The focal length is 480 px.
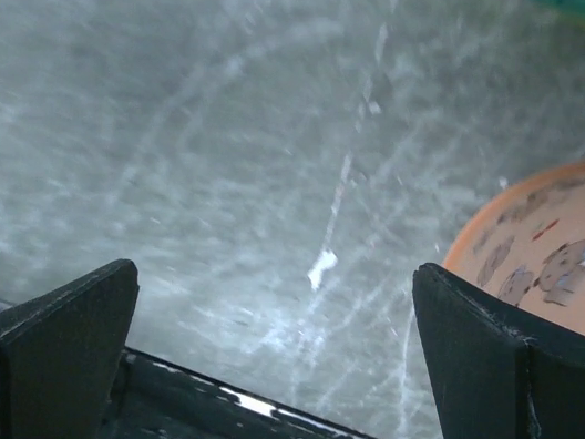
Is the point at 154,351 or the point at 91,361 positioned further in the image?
the point at 154,351

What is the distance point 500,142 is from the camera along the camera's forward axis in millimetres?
358

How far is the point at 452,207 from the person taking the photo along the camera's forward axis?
368mm

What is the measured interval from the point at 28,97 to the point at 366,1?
0.315m

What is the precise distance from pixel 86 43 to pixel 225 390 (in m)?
0.329

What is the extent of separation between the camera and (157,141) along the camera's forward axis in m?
0.416

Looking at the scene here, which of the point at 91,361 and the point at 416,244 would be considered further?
the point at 416,244

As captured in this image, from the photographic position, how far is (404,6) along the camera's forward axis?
0.366m

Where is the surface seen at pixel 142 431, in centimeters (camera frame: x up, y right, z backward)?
(-19.0, -13.5, -43.3)

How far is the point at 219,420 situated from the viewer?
41.9cm

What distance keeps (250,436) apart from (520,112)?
13.38 inches

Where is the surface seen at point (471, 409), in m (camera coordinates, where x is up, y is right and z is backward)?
(-0.040, 0.038, -0.102)

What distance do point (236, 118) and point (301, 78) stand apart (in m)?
0.063

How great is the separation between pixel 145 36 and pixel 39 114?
126 mm

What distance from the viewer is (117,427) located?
1.434ft

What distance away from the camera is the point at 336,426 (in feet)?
1.309

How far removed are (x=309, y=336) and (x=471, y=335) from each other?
307mm

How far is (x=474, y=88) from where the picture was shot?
0.359 m

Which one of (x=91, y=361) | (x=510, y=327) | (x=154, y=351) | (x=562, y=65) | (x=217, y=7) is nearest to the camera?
(x=510, y=327)

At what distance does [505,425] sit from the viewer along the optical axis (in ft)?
0.279

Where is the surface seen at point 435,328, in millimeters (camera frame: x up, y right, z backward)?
(-29, 37, -126)

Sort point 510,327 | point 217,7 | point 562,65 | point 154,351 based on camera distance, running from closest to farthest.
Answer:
1. point 510,327
2. point 562,65
3. point 217,7
4. point 154,351

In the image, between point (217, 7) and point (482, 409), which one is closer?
point (482, 409)
